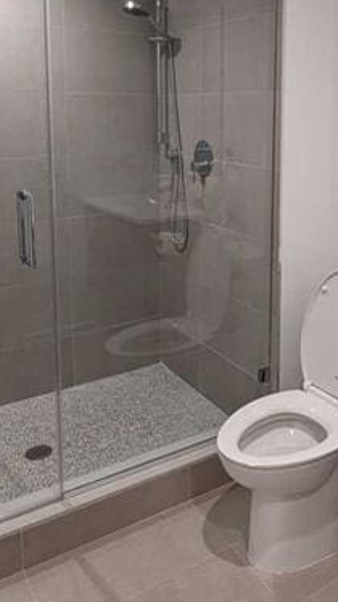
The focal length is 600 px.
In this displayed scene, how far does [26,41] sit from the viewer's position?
255 centimetres

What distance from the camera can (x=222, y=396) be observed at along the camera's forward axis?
2866 mm

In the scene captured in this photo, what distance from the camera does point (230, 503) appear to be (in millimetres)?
2445

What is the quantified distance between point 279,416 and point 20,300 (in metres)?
1.36

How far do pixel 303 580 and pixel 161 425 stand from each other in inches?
35.7

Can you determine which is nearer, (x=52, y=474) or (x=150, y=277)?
(x=52, y=474)

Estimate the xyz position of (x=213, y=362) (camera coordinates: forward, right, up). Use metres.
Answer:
(2.90, 0.22, -0.28)

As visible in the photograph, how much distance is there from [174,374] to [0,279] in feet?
3.13

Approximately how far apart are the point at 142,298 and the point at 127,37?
127 centimetres

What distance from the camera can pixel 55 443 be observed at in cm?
267

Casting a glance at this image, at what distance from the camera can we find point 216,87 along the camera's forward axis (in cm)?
252

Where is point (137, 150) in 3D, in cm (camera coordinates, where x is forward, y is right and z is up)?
(277, -15, 72)

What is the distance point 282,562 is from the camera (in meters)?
2.10

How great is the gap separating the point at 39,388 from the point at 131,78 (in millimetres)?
1551

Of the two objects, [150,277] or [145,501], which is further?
[150,277]

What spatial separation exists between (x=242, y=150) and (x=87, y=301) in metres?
1.07

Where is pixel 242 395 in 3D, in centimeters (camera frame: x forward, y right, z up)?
(277, 34, -40)

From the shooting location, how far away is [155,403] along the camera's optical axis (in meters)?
2.94

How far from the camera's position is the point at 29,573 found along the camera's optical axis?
2.18 meters

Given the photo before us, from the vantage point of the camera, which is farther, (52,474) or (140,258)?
(140,258)

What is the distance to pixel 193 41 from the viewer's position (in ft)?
8.31
